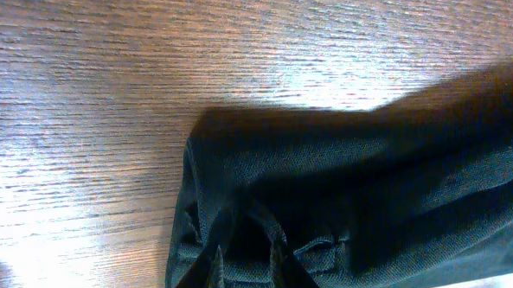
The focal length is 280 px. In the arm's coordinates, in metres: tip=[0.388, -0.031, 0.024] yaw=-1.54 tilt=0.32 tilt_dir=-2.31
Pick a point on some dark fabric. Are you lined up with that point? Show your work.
Dark fabric: at (393, 201)
Spot straight below the gripper: (236, 212)
Gap right in the picture ~ 0.077 m
Gap up in the picture ~ -0.013 m (measured parallel to the ground, though from here the point appears above the landing spot)
Picture right, in the arm's axes = (cos(yaw), sin(yaw)) = (cos(-1.54), sin(-1.54)) = (0.031, -1.000)
Picture up, in the arm's axes = (-sin(yaw), cos(yaw)) = (1.000, 0.031)
Move = gap right * picture right + gap up * picture up = 0.077 * (0.031, -1.000) + (-0.013) * (1.000, 0.031) = (-0.011, -0.077) m
Target = tip + move = (0.388, -0.031) + (-0.011, -0.077) = (0.377, -0.108) m
Length of the move = sqrt((-0.011)**2 + (-0.077)**2) = 0.078 m
Lined up (within 0.02 m)? 0.078 >= 0.02, so no
